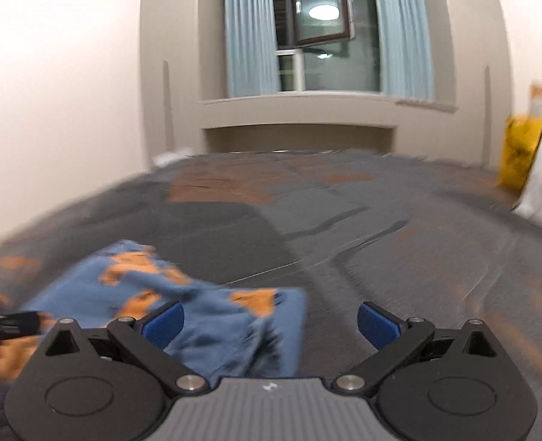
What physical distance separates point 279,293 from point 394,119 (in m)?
1.740

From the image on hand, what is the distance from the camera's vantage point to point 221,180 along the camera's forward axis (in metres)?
0.757

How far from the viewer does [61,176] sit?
1.266 metres

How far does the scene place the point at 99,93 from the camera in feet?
4.750

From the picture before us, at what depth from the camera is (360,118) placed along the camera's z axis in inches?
64.29

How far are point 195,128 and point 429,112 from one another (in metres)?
1.652

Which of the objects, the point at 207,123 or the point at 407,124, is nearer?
the point at 407,124

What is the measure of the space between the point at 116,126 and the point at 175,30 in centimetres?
86.7

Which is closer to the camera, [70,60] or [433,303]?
[433,303]

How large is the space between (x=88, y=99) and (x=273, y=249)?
5.886ft

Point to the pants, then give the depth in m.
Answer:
(195, 303), 0.192 m

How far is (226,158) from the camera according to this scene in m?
1.185

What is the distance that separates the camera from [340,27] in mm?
2004

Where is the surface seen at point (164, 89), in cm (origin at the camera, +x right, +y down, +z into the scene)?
(-81.1, -101.6, 180.3)

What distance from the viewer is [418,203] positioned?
1.700 ft

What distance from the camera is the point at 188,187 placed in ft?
2.361

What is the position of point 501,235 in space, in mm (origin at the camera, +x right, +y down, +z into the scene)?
(413, 17, 356)

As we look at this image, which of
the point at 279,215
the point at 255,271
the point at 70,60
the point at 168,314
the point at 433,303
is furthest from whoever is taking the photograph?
the point at 70,60
